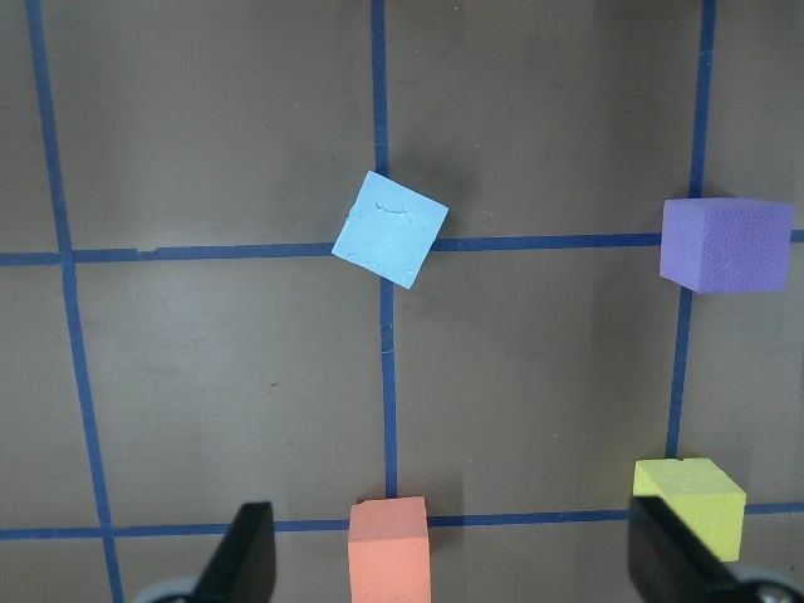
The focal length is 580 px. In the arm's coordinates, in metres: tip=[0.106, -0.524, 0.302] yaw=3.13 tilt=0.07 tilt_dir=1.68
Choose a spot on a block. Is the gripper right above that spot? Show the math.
Block: at (724, 245)
Spot straight below the gripper: (417, 311)
Error right in the image ≈ 0.204 m
Error up in the image ≈ 0.054 m
Image right, in the arm's axes = (cos(yaw), sin(yaw)) = (cos(3.13), sin(3.13)) = (-1.000, 0.012)
Image up, in the arm's axes = (-sin(yaw), cos(yaw)) = (-0.012, -1.000)
Move = error right * image right + error up * image up = 0.204 * (-1.000, 0.012) + 0.054 * (-0.012, -1.000) = (-0.205, -0.052) m
New position = tip + move = (0.106, -0.524) + (-0.205, -0.052) = (-0.099, -0.576) m
Length of the move = sqrt((-0.205)^2 + (-0.052)^2) = 0.211 m
Lined up (within 0.02 m)? 0.211 >= 0.02, so no
